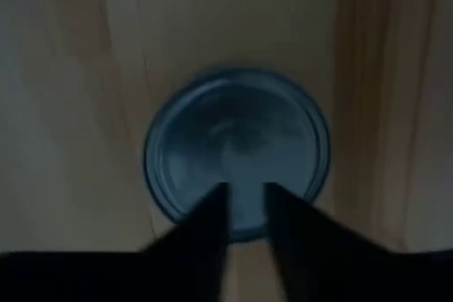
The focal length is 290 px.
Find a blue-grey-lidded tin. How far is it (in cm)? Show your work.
Pixel: (237, 152)
Opposite edges: (159, 207), (311, 99)
Size in pixels = sqrt((311 - 159)^2 + (207 - 99)^2) = 186 px
Real size ≈ 9.4 cm
Distance from the camera = focal length * real size / size in pixels = 290 * 9.4 / 186 = 14.7 cm
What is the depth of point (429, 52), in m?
0.146
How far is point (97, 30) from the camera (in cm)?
13.1
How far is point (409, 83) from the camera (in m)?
0.151
